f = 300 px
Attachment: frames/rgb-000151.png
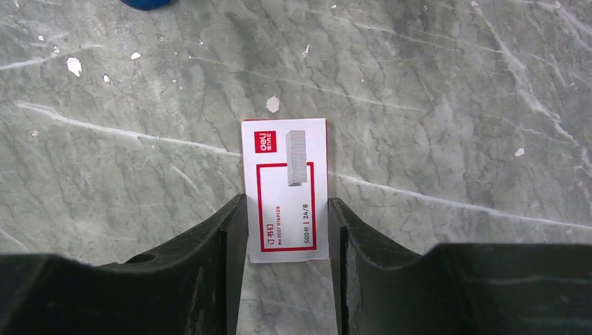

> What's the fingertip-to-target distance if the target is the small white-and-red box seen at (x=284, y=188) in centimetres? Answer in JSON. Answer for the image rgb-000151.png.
{"value_cm": 1.1}
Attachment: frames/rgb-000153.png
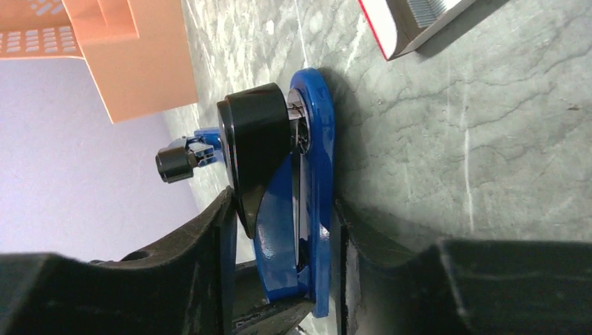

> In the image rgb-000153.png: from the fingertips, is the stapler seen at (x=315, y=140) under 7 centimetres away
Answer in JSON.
{"value": true}
